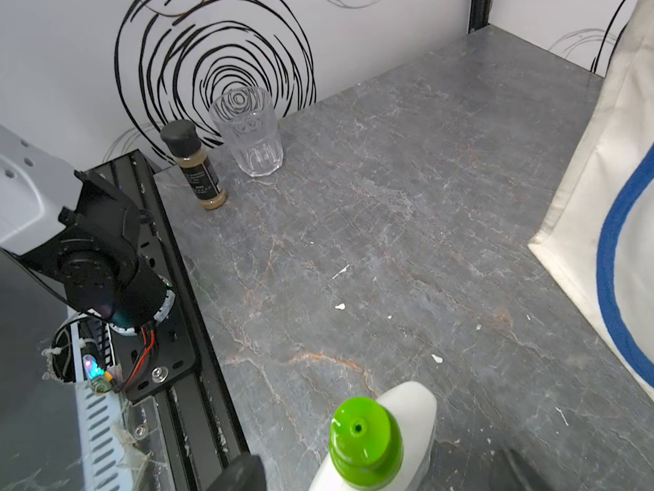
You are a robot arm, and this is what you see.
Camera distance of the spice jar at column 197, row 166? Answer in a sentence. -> The depth is 481 mm.
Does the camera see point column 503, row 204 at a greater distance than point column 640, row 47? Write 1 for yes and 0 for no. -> 1
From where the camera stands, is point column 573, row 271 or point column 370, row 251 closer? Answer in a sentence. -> Point column 573, row 271 is closer to the camera.
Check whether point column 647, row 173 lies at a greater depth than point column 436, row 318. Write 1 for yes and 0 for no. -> 0
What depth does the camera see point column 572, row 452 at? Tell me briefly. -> Roughly 259 mm from the viewpoint.
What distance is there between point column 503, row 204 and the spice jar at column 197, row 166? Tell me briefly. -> 394 mm or so.
